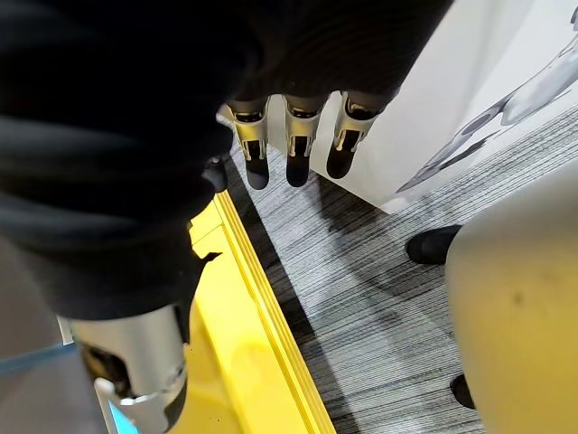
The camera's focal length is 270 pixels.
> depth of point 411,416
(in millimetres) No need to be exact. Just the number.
527
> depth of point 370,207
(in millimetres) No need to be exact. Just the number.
561
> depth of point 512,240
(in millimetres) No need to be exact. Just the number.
147
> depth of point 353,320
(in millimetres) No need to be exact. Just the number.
580
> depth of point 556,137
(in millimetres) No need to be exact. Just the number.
413
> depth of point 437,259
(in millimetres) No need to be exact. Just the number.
477
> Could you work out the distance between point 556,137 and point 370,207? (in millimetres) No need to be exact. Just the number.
304
